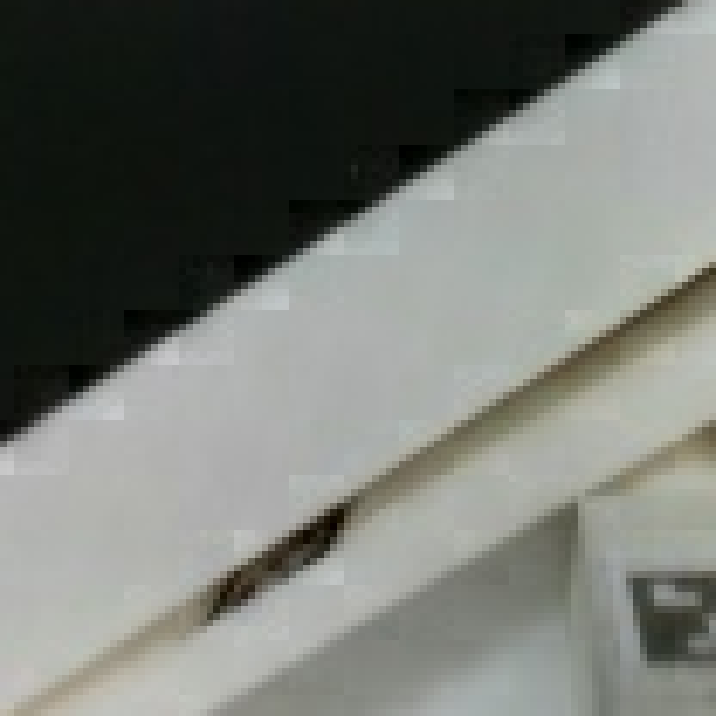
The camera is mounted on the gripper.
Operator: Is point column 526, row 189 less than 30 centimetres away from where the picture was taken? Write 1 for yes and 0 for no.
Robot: 1
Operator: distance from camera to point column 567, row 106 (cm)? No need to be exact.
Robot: 14 centimetres.
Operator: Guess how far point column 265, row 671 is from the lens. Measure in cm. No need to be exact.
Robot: 15 centimetres.
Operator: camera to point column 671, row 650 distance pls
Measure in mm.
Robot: 109 millimetres.
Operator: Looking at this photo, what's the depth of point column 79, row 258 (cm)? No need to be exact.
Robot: 18 centimetres.
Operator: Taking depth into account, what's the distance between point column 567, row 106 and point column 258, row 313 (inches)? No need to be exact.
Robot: 2 inches.
